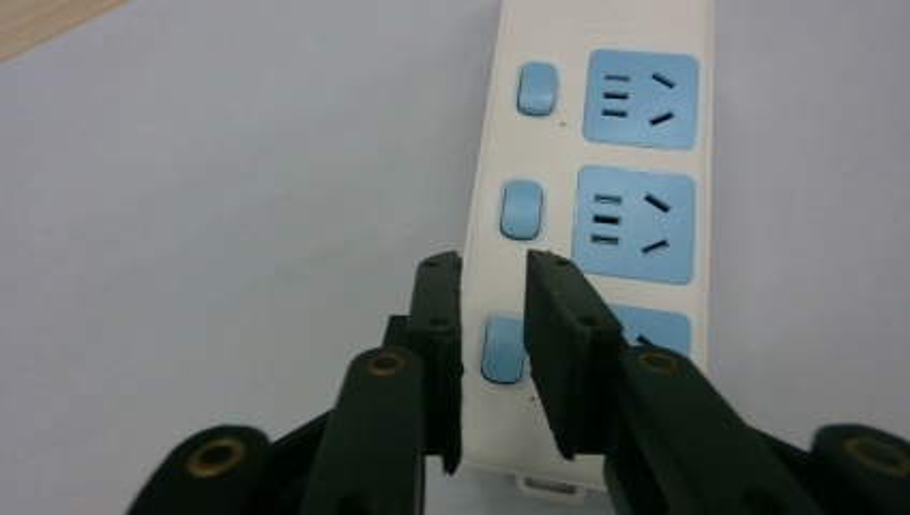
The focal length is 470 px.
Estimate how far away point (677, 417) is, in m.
0.058
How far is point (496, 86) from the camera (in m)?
0.155
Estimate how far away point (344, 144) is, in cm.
18.7
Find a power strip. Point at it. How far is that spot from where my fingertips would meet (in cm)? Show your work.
Where the fingertips would meet: pixel (497, 284), depth ≈ 11.2 cm
Power strip: pixel (593, 187), depth ≈ 14.1 cm
Ahead = object depth - fingertip depth = 14.1 - 11.2 = 2.9 cm
Right of the fingertips ≈ 3.2 cm
Down from the fingertips ≈ -2.8 cm
Straight-line distance = sqrt(ahead^2 + right^2 + down^2) = sqrt(2.9^2 + 3.2^2 + (-2.8)^2) = 5.1 cm
